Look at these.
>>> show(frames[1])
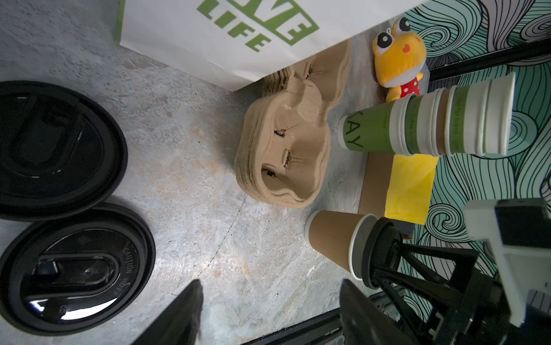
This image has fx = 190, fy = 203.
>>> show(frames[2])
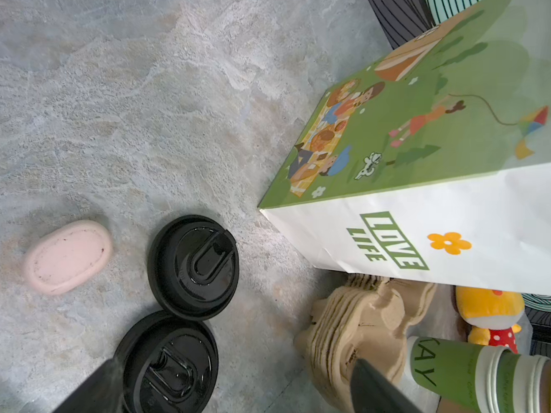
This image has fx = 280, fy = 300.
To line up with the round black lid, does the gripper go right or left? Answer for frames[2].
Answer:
Left
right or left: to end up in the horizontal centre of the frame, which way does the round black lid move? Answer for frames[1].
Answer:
Right
